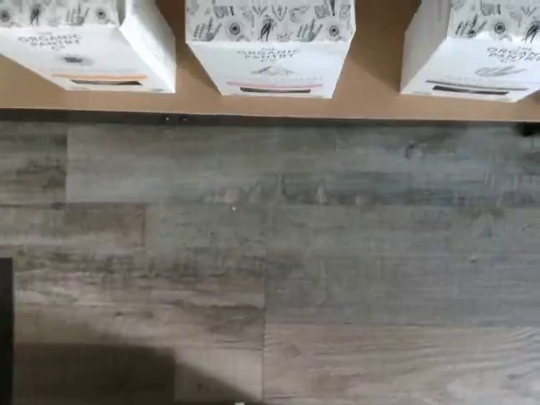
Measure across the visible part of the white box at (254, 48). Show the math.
True size ≈ 11.8 cm
Endpoints: (191, 48), (348, 48)
Size in pixels = 348 - 191 = 157 px
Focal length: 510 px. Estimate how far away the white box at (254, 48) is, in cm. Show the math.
Depth = focal length · true size / size in pixels = 510 · 11.8 / 157 = 38.3 cm
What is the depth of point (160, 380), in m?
0.613
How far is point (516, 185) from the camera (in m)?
0.606
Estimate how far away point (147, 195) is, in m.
0.620
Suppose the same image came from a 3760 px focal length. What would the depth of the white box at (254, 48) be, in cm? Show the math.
Depth = focal length · true size / size in pixels = 3760 · 11.8 / 157 = 282.6 cm
